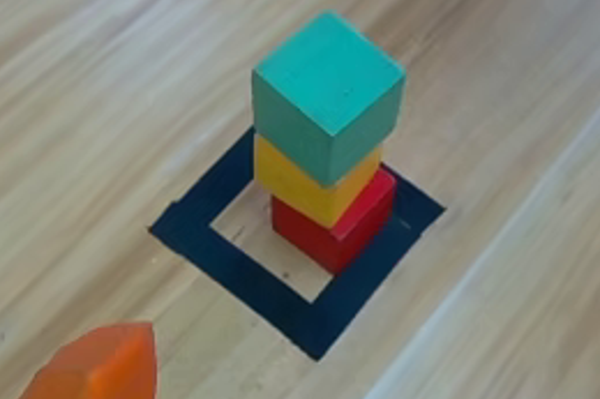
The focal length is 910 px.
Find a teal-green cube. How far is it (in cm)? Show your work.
Location: (324, 93)
Edges: (277, 147), (376, 47)
Size in the image = sqrt((376 - 277)^2 + (147 - 47)^2) = 141 px
Physical size ≈ 5.4 cm
Depth = focal length * physical size / size in the image = 910 * 5.4 / 141 = 34.9 cm
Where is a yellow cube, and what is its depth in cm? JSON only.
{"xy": [324, 204], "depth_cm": 37.7}
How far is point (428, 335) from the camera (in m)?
0.422
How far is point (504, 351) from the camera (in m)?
0.422
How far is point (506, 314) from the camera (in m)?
0.430
